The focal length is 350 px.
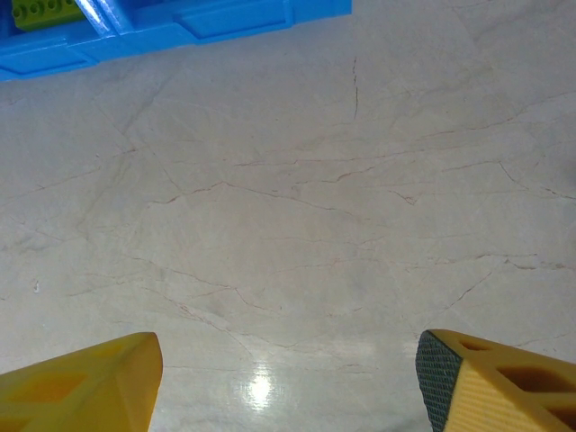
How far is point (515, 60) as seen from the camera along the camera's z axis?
0.787ft

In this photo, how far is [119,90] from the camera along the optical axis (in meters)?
0.294

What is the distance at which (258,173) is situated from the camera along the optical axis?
0.277 meters

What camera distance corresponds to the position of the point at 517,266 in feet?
0.813

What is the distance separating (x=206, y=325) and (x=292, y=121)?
17.9cm

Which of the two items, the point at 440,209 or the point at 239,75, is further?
the point at 239,75

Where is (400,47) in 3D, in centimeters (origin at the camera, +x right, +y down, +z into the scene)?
(8.4, -12.2, 25.3)

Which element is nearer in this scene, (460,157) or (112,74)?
(460,157)

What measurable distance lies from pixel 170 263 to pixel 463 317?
232 millimetres

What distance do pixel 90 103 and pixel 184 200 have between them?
11.9cm

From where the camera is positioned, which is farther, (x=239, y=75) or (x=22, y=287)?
(x=22, y=287)

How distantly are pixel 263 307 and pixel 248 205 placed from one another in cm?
8.2

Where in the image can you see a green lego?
[45,11]

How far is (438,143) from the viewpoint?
252 millimetres

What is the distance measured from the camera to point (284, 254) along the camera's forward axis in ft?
0.910

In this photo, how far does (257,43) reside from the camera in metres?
0.271

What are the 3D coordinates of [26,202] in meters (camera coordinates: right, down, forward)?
(-0.233, -0.013, 0.318)

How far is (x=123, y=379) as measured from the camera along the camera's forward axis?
0.238 ft
